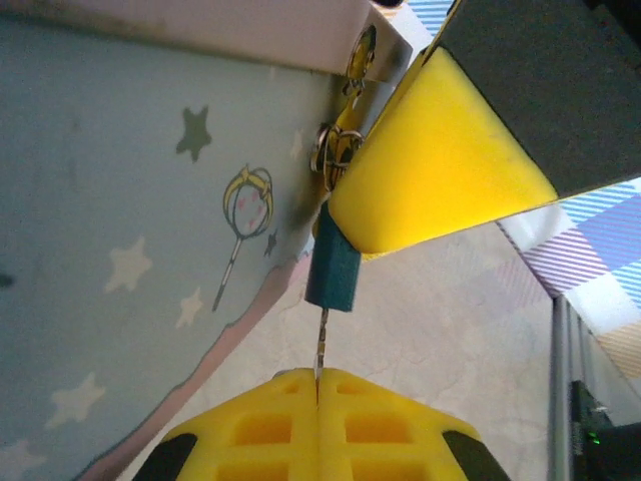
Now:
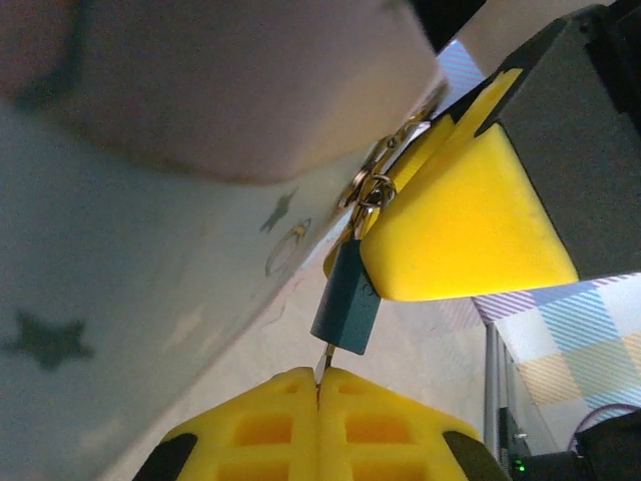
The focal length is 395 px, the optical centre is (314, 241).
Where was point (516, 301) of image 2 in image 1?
[584, 268]
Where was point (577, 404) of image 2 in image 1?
out of view
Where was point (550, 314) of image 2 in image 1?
[627, 278]
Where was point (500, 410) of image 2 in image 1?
[572, 384]
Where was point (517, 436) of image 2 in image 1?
[594, 410]
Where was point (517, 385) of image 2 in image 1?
[597, 358]
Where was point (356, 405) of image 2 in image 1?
on the gripper
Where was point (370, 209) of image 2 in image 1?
moved
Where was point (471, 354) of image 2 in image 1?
[532, 328]
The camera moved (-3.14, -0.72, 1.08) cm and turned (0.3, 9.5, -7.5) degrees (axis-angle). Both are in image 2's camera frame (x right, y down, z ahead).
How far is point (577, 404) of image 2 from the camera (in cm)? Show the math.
Match in image 1: out of view, so can't triangulate
Estimated depth ≈ 66.1 cm
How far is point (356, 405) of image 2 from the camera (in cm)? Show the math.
Match in image 1: it moves with the camera, so can't triangulate
Estimated depth ≈ 7.3 cm
